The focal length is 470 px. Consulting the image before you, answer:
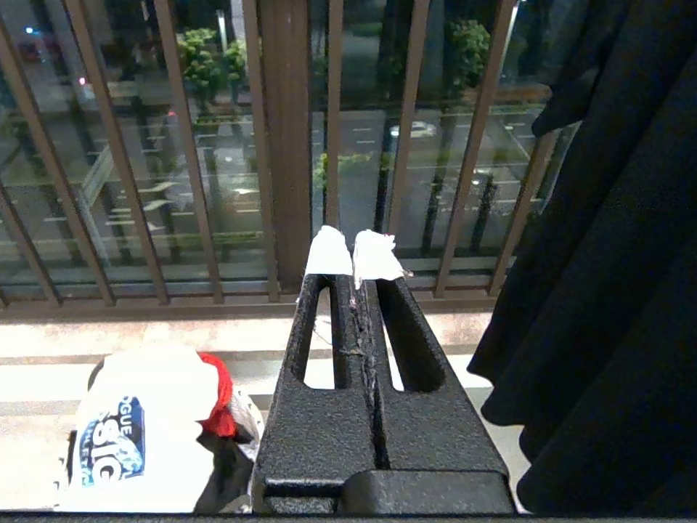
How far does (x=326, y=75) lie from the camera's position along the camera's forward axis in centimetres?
75.4

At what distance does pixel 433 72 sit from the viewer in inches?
30.13

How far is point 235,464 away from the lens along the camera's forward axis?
78.6 cm

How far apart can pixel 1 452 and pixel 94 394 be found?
55.8cm

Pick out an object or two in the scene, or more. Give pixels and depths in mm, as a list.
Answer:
- laundry basket [245, 411]: 877 mm
- garment [141, 429]: 749 mm

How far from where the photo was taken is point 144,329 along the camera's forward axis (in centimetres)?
106.8

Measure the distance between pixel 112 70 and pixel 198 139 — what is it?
17.1 cm

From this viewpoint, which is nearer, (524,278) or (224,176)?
(524,278)

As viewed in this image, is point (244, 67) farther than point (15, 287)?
No

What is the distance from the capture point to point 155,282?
3.401ft

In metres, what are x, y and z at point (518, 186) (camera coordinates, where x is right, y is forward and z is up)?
(0.326, 0.944, 0.146)

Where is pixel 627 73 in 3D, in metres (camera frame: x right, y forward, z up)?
(0.220, 0.392, 0.148)

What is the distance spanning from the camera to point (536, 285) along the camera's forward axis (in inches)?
21.46

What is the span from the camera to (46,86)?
0.728m

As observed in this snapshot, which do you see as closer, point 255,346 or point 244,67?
point 244,67

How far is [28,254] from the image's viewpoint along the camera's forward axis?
3.127 feet

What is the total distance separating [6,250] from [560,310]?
3.490ft

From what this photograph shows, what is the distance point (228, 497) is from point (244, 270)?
18.64 inches
